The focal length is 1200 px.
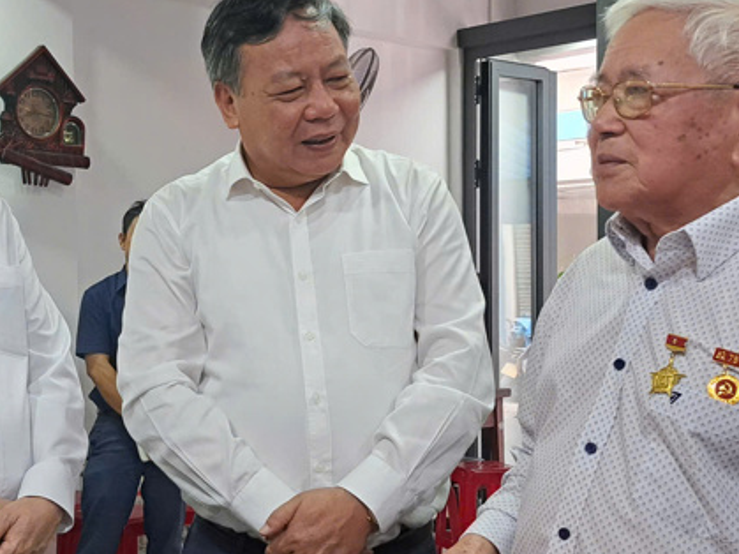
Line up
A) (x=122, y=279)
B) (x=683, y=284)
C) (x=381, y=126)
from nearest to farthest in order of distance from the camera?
(x=683, y=284), (x=122, y=279), (x=381, y=126)

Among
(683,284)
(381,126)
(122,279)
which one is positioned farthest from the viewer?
(381,126)

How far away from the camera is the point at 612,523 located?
141 cm

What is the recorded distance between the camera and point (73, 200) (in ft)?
16.6

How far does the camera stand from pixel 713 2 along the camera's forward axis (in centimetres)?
152

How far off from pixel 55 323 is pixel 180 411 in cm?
40

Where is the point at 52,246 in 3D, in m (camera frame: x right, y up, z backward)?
(-1.33, 0.13, -4.92)

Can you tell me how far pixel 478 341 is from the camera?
84.2 inches

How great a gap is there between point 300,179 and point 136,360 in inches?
17.0

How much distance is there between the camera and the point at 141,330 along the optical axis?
2.09 metres

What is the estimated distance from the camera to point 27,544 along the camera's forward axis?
1.87 meters

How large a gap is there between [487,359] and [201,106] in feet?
12.7

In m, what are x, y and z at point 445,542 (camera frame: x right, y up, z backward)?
(0.30, -1.09, -5.03)

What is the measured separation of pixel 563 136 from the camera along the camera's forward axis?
10.2 m

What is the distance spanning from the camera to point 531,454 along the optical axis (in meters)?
1.67

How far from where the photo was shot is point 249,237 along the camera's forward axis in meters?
2.13

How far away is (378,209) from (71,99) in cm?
310

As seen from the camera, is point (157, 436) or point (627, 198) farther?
point (157, 436)

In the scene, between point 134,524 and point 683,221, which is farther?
point 134,524

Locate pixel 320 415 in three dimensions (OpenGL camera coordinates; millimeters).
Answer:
(-85, -233, -2035)

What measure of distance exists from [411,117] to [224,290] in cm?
498

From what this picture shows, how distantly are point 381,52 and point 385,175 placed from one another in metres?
4.65

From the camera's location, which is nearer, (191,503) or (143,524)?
(191,503)
